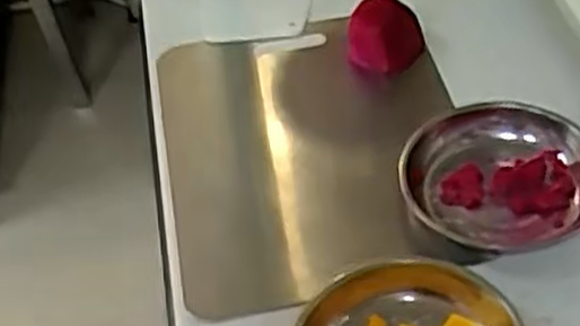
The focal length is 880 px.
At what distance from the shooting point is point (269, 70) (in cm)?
104.5

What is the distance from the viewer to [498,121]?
859 mm

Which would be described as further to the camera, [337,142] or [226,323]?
[337,142]

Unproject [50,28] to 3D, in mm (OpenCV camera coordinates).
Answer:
(-656, -368, 2593)

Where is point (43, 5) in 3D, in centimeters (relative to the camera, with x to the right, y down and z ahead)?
(-64.0, -41.2, 246.7)

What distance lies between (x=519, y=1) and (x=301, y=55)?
268 mm

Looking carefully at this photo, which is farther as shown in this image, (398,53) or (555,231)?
(398,53)

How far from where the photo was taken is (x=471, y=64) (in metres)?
1.046

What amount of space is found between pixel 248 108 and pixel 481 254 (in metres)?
0.332

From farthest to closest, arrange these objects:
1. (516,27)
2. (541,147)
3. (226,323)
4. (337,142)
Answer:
(516,27)
(337,142)
(541,147)
(226,323)

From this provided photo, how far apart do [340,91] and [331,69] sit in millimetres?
30

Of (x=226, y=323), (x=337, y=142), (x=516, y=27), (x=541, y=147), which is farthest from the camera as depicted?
(x=516, y=27)

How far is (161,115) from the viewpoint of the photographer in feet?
3.306

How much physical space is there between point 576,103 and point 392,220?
1.065ft

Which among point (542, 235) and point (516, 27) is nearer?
point (542, 235)

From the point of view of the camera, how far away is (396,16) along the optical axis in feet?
3.227

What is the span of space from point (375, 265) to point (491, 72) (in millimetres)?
391

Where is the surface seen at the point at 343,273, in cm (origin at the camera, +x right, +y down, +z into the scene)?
(4.5, 9.3, 74.3)

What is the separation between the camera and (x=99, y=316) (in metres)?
1.834

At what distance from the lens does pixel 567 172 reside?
0.824 m

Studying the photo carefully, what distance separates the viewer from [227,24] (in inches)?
44.09

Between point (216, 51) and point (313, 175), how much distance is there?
0.243 meters

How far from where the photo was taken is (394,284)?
737 millimetres
